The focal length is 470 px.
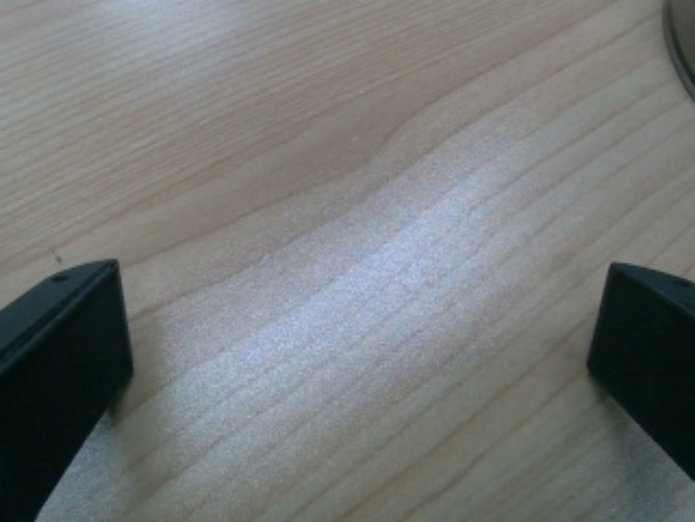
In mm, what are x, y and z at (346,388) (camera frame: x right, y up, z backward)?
(0, -26, -97)

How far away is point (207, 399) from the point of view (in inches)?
3.71

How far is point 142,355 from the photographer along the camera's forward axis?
0.10 meters

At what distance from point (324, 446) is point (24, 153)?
10.4 cm

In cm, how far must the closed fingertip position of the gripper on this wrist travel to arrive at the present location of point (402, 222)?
1.9

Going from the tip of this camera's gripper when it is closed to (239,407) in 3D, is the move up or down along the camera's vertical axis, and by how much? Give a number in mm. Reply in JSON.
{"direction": "down", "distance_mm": 23}

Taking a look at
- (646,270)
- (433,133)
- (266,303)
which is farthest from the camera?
(433,133)

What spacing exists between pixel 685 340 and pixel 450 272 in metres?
0.05

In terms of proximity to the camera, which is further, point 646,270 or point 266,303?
point 266,303

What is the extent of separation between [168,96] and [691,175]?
0.14 meters

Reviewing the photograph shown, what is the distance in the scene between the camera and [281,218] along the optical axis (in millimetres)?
113

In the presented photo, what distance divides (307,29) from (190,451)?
0.12 m

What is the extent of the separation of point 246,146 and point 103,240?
0.04 meters

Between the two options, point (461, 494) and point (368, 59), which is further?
point (368, 59)

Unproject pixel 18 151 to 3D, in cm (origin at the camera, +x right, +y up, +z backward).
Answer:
(-8.5, 2.8, -11.5)

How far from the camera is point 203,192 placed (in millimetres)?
114

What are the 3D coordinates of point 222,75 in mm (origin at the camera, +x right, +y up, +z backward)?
(-35, 53, -130)

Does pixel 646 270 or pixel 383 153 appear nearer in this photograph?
pixel 646 270

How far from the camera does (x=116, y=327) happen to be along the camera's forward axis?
78 mm

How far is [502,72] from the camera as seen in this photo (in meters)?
0.14

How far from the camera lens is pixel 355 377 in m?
0.10

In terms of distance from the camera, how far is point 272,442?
0.09 metres

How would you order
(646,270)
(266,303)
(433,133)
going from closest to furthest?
(646,270) → (266,303) → (433,133)

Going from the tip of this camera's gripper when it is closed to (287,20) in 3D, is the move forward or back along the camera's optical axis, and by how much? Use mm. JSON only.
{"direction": "forward", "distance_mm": 28}

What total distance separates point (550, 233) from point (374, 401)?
59mm

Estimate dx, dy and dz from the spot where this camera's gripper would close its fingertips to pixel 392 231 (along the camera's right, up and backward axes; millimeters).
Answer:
(8, 13, 0)

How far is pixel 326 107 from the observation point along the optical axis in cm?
12.8
